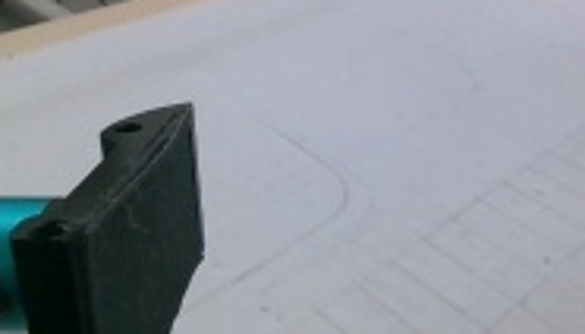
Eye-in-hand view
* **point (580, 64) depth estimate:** 0.413 metres
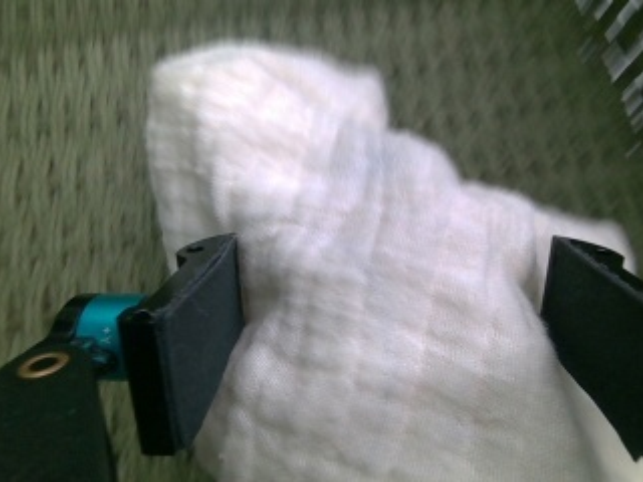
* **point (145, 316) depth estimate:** 0.068 metres
